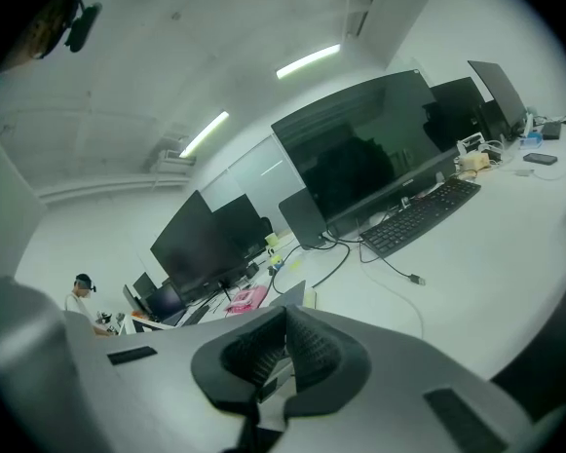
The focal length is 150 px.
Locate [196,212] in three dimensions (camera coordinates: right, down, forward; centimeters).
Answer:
(-36.5, -6.0, 57.4)

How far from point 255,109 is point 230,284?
151.32 inches

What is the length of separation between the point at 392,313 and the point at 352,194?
35.1 centimetres

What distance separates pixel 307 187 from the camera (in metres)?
0.455

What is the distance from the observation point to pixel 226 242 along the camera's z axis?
22.78 inches

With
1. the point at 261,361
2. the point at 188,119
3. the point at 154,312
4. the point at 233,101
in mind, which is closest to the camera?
the point at 261,361

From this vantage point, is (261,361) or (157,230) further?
(157,230)

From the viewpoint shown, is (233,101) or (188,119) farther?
(233,101)

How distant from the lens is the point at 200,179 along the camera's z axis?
3.729m

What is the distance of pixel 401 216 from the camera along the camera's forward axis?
1.284 feet

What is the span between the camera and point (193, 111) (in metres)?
2.486

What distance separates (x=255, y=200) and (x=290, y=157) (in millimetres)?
3234

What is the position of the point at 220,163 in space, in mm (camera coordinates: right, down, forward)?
(-1600, -1639, 3514)

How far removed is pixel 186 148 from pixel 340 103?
331.0cm

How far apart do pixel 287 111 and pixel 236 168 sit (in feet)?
5.925

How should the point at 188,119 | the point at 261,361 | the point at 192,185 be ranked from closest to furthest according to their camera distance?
1. the point at 261,361
2. the point at 188,119
3. the point at 192,185

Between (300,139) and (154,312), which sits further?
(154,312)

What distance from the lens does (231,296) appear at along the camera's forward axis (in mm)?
664

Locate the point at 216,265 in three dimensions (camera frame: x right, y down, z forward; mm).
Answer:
(-305, 178, 637)

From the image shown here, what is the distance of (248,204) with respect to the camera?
1170 mm

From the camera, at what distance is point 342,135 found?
403mm

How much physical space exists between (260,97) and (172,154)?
2475 millimetres

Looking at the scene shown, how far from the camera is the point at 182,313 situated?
79.1cm
